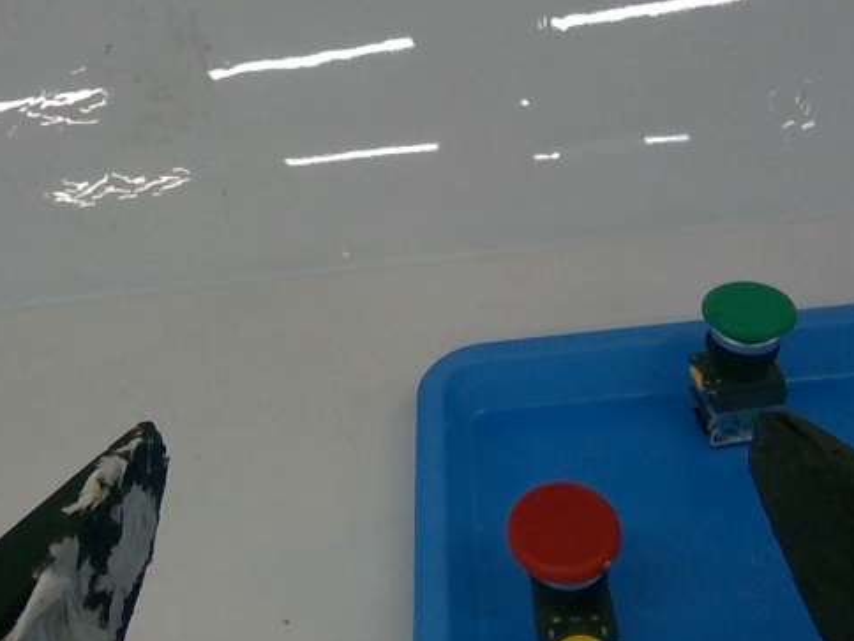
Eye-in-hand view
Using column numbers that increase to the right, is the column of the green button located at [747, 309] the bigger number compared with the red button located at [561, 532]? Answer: Yes.
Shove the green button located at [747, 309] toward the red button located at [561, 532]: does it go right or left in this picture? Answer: Left.
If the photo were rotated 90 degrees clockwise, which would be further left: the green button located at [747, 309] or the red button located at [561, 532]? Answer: The red button.
